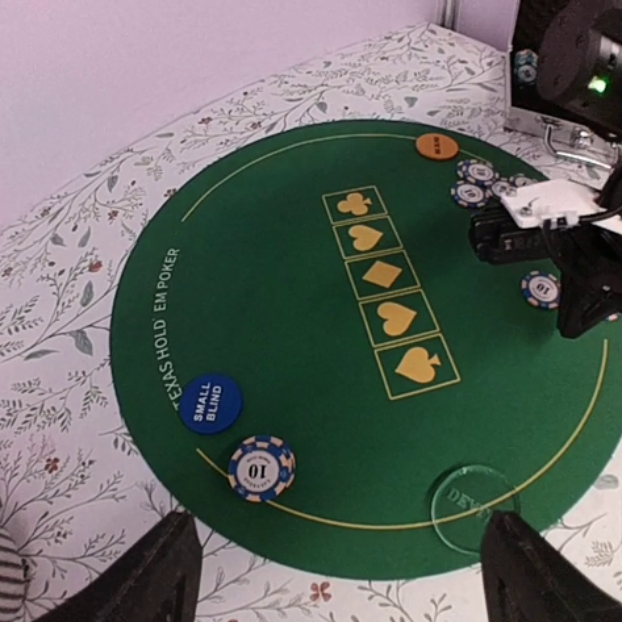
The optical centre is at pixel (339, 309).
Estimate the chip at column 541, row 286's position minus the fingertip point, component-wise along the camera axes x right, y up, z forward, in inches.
[7.0, 2.9, 10.8]

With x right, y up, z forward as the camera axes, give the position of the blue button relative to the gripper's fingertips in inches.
[-3.8, -0.6, 8.8]

